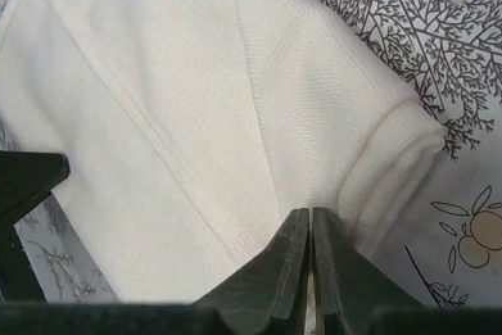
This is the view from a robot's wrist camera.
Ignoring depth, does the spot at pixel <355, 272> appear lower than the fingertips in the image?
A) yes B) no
A
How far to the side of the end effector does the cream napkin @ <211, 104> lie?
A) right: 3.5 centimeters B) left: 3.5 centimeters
B
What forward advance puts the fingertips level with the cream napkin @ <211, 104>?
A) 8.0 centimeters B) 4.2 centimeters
B
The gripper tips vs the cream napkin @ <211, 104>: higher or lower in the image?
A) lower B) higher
A
